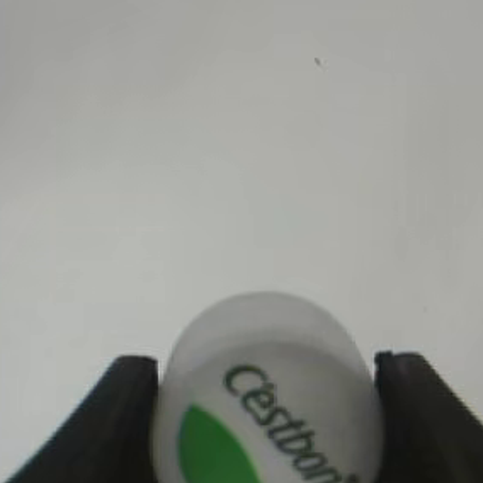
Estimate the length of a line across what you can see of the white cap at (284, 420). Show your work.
Actual size ≈ 2.8 cm
Endpoints: (155, 420), (381, 420)
Size in the image = 381 − 155 = 226 px
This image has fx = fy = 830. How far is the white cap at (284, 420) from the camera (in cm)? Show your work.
Distance from the camera = focal length × actual size ÷ size in the image = 830 × 2.8 ÷ 226 = 10.3 cm
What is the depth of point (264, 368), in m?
0.10
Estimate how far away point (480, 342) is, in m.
0.28
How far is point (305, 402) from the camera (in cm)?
10.0
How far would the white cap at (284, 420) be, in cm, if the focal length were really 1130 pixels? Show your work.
Distance from the camera = focal length × actual size ÷ size in the image = 1130 × 2.8 ÷ 226 = 14.0 cm
